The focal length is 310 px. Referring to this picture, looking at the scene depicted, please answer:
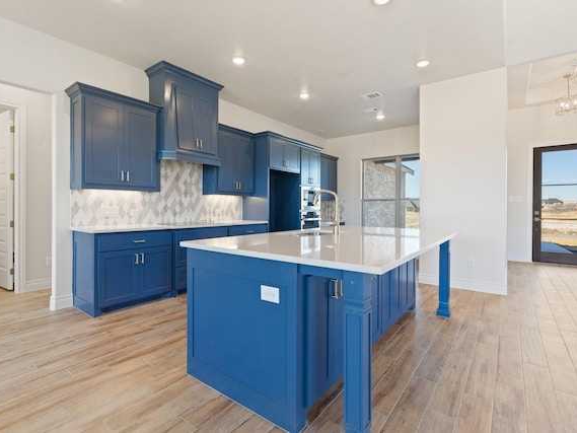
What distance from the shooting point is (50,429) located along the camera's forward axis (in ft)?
4.86

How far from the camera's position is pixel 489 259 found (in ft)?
13.2

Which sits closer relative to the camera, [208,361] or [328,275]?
[328,275]

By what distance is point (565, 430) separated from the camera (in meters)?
1.55

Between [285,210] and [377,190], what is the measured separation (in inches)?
100

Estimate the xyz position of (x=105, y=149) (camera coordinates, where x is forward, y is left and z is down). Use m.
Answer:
(3.27, 1.97, -0.72)

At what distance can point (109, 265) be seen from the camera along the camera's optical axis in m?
3.07

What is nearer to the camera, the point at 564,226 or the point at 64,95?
the point at 64,95

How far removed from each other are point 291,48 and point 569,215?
598cm

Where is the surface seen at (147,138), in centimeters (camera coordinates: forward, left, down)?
(362, 168, -93)

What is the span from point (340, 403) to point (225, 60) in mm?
3608

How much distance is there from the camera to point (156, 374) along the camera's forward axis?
200 cm

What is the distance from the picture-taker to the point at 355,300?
1.30 m

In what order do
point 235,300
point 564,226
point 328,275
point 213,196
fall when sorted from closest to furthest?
point 328,275 → point 235,300 → point 213,196 → point 564,226

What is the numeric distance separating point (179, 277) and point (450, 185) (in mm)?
3765

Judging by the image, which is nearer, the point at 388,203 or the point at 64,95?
the point at 64,95

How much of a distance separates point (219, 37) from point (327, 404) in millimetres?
3339

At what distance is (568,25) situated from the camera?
334 cm

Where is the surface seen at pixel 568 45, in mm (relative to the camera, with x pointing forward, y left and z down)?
(3464, -3073, -1884)

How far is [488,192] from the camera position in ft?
13.1

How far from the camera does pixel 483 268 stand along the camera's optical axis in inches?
160

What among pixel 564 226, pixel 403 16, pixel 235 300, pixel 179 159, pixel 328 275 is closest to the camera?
pixel 328 275

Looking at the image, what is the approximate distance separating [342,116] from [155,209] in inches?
149
